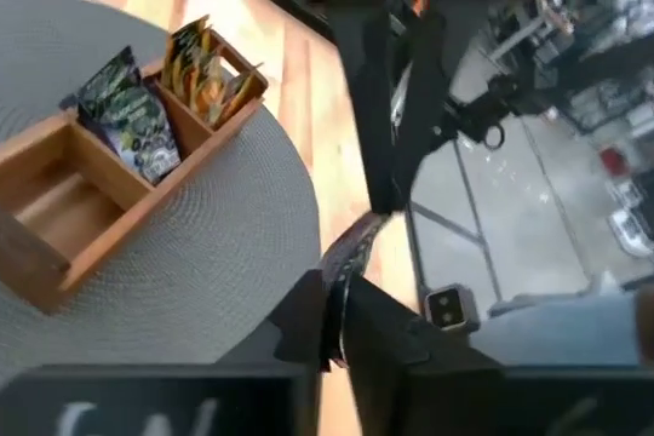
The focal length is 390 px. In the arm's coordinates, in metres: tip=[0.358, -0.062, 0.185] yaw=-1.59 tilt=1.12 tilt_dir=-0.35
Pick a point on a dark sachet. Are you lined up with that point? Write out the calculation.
Dark sachet: pixel (345, 257)
Spot straight below the gripper: (137, 415)
Offset right in the picture ≈ -0.002 m
Offset up in the picture ≈ 0.005 m
Picture right, in the arm's axes = (cos(yaw), sin(yaw)) = (cos(-1.59), sin(-1.59)) = (-0.019, -1.000)
Picture up, in the arm's axes = (-sin(yaw), cos(yaw)) = (1.000, -0.019)
Move = offset right × picture right + offset up × picture up = -0.002 × (-0.019, -1.000) + 0.005 × (1.000, -0.019) = (0.005, 0.002) m
New position = tip + move = (0.358, -0.062) + (0.005, 0.002) = (0.363, -0.060) m
Distance to move = √(0.005² + 0.002²) = 0.005 m
Lined up (within 0.02 m)? 0.005 < 0.02, so yes
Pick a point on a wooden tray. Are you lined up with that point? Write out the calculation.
Wooden tray: pixel (40, 206)
Spot straight below the gripper: (137, 415)
Offset right in the picture ≈ -0.093 m
Offset up in the picture ≈ 0.106 m
Picture right, in the arm's axes = (cos(yaw), sin(yaw)) = (cos(-1.59), sin(-1.59)) = (-0.019, -1.000)
Picture up, in the arm's axes = (-sin(yaw), cos(yaw)) = (1.000, -0.019)
Move = offset right × picture right + offset up × picture up = -0.093 × (-0.019, -1.000) + 0.106 × (1.000, -0.019) = (0.108, 0.091) m
New position = tip + move = (0.358, -0.062) + (0.108, 0.091) = (0.466, 0.029) m
Distance to move = √(0.108² + 0.091²) = 0.141 m
Lined up (within 0.02 m)? 0.141 ≥ 0.02, so no
